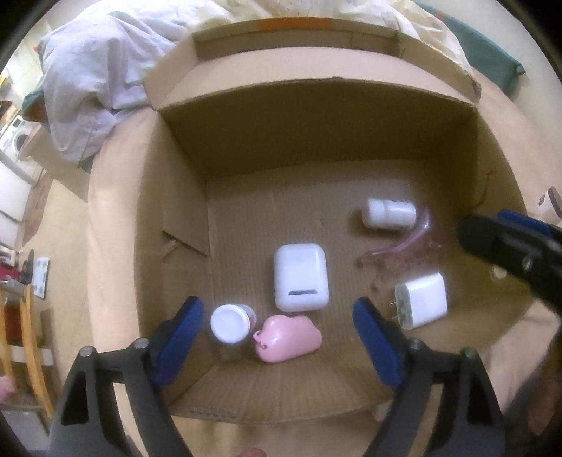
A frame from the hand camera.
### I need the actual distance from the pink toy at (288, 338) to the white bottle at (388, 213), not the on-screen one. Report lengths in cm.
around 13.1 centimetres

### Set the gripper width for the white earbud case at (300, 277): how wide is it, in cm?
around 4.2 centimetres

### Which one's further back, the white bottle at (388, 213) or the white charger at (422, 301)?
the white bottle

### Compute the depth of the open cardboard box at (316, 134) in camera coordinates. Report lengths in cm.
around 16.5 centimetres

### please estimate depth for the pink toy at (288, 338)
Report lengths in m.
around 0.149 metres

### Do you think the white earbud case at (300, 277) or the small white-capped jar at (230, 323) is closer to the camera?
the small white-capped jar

